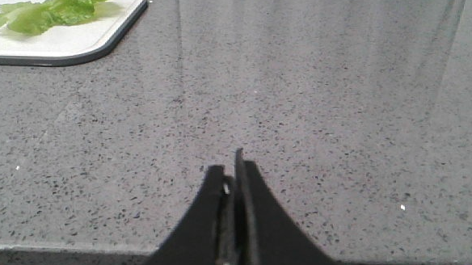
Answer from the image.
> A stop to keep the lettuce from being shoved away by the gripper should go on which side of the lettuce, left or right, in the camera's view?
Left
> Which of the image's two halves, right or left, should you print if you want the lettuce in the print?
Left
